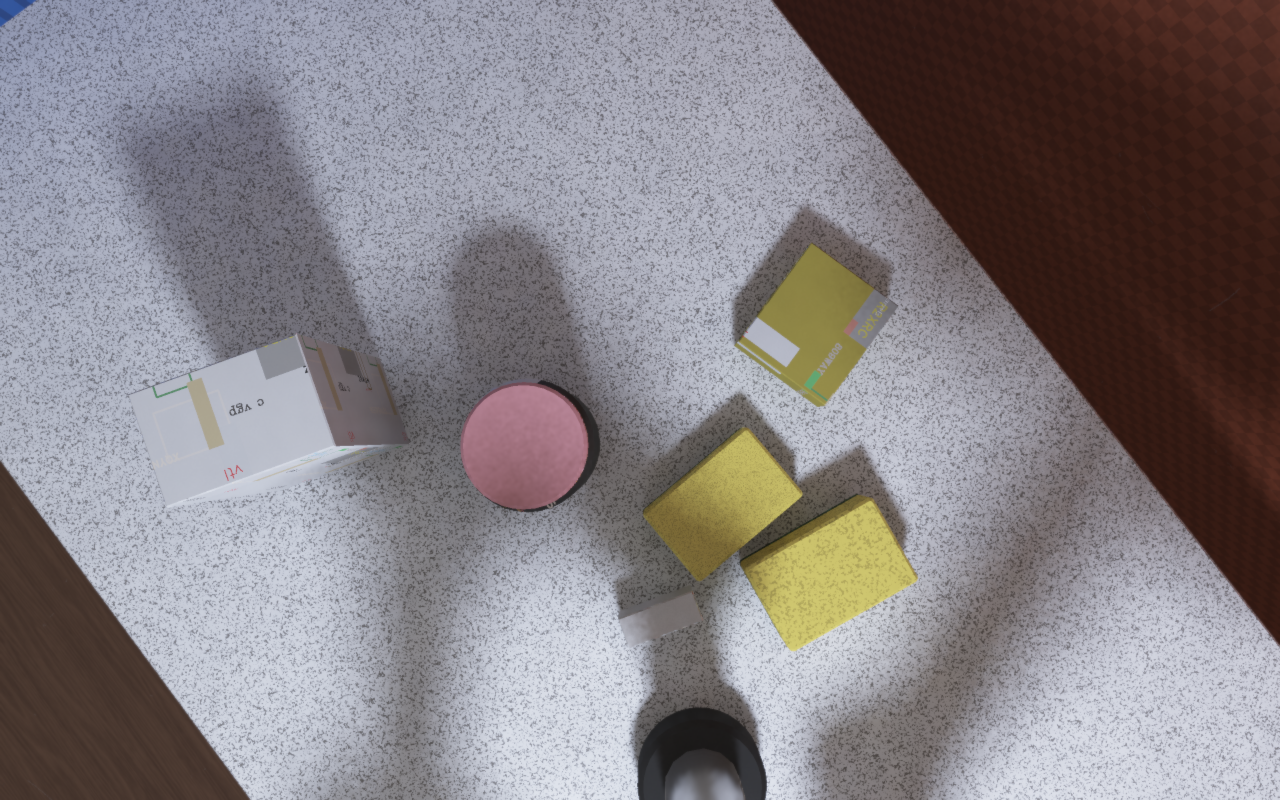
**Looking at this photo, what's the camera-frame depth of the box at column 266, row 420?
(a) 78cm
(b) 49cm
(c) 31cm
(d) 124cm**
(b) 49cm

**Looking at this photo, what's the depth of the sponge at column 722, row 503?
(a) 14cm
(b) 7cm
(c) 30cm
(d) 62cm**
(d) 62cm

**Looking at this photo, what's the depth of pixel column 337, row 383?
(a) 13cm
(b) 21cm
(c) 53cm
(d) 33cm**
(c) 53cm

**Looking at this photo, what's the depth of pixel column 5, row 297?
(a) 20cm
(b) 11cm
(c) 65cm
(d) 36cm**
(c) 65cm

